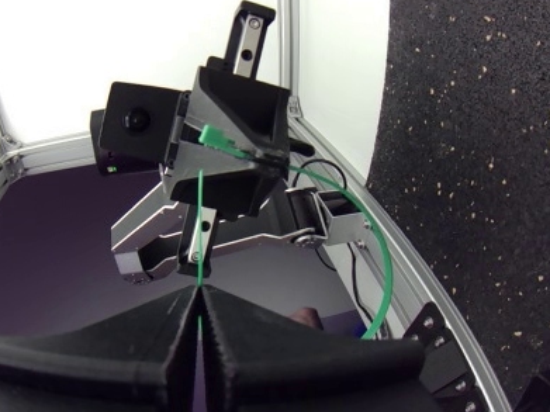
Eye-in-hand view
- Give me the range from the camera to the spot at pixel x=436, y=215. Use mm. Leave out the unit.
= 354
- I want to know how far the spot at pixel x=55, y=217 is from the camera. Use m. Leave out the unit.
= 1.77
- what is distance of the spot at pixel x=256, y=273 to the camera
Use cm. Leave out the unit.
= 167
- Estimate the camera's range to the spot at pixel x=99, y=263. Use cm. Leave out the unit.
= 155
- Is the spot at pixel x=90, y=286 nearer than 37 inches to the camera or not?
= No
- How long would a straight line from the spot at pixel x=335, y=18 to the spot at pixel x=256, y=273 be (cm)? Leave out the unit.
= 137
